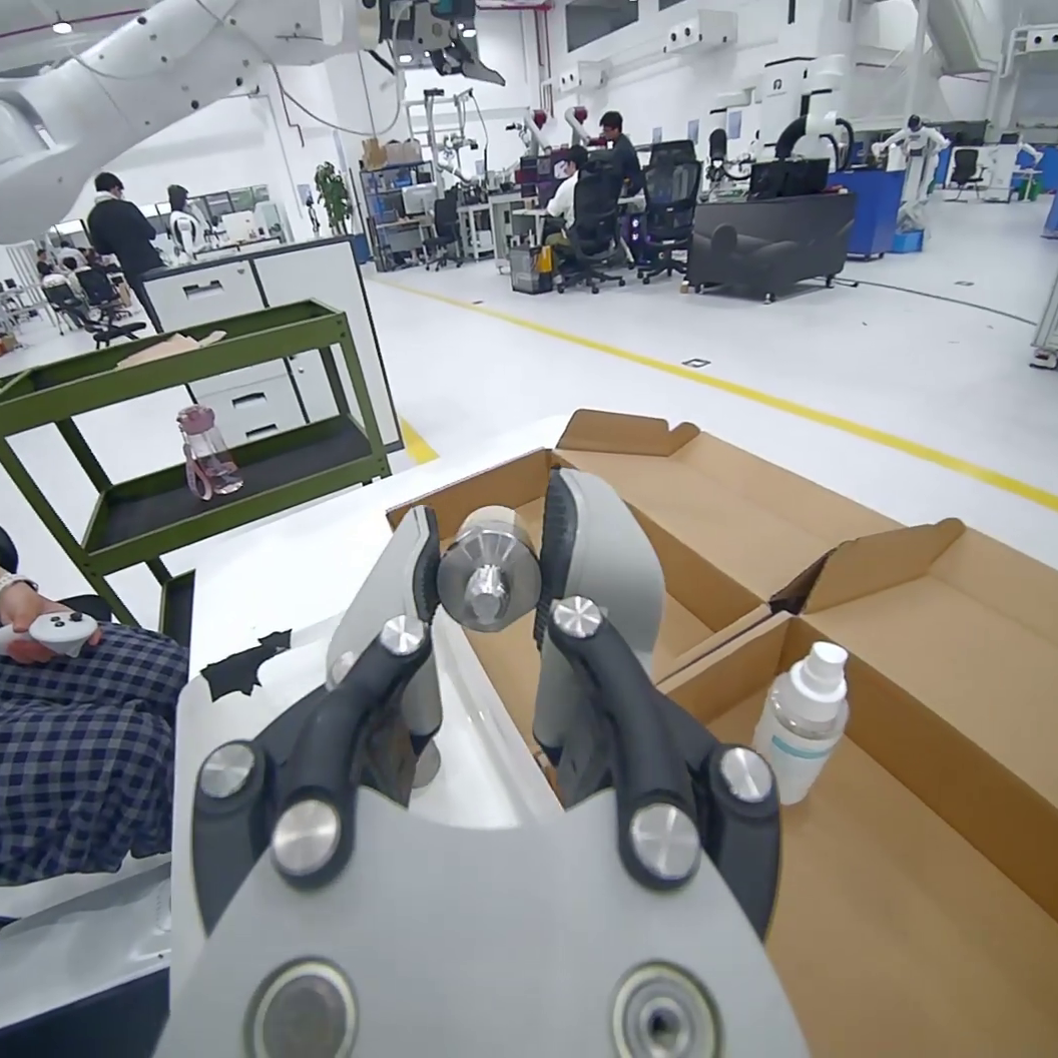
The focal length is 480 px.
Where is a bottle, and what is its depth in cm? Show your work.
Position in the image: (803, 723)
Endpoints: (764, 708), (842, 737)
Span in pixels = √((842 - 764)² + (737 - 708)²) = 83 px
Actual span ≈ 4.2 cm
Distance from the camera = focal length · actual span / span in pixels = 480 · 4.2 / 83 = 24.3 cm
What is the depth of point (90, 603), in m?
0.814
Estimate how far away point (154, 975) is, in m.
0.452
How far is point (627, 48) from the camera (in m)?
5.730
